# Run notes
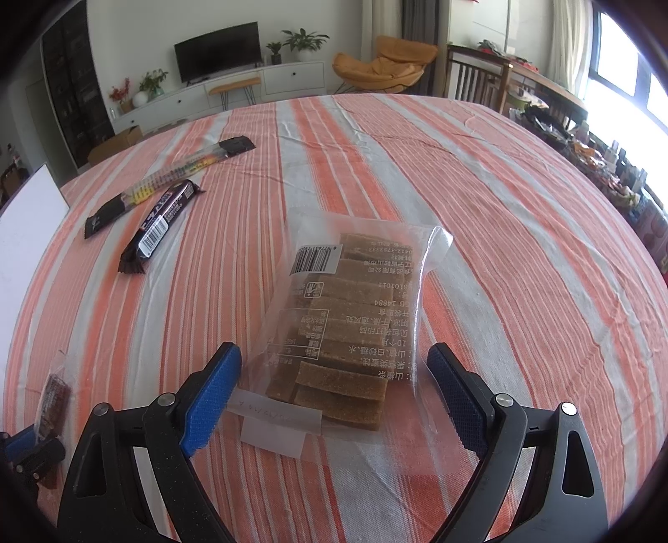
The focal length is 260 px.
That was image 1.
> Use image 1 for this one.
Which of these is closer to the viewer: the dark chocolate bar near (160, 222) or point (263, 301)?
point (263, 301)
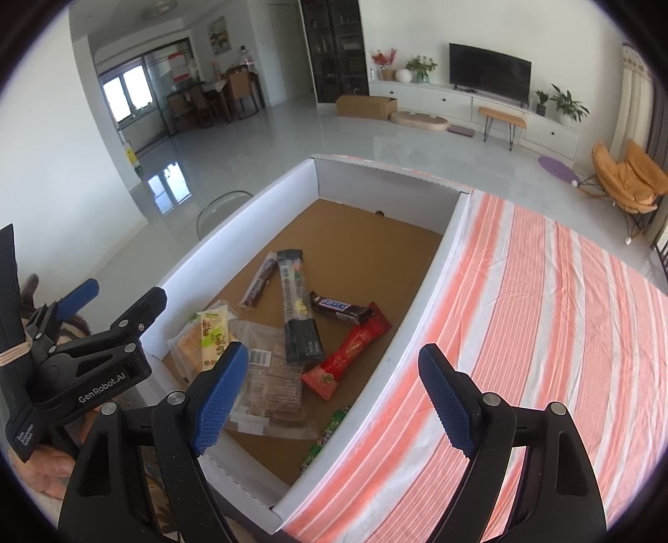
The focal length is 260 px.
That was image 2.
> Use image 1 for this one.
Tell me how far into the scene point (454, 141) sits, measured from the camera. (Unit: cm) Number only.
28
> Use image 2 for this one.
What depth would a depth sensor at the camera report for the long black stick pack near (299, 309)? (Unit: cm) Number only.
31
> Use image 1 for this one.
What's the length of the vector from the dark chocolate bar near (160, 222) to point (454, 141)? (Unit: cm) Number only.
34
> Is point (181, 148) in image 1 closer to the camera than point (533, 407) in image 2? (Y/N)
N
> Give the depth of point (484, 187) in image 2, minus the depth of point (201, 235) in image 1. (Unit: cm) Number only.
123
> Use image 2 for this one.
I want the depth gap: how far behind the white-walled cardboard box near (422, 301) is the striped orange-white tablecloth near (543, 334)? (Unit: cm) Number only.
5
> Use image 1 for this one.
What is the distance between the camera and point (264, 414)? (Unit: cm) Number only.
10
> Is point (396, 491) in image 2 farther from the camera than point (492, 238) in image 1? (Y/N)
Y
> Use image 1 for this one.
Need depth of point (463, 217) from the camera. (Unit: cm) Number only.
18
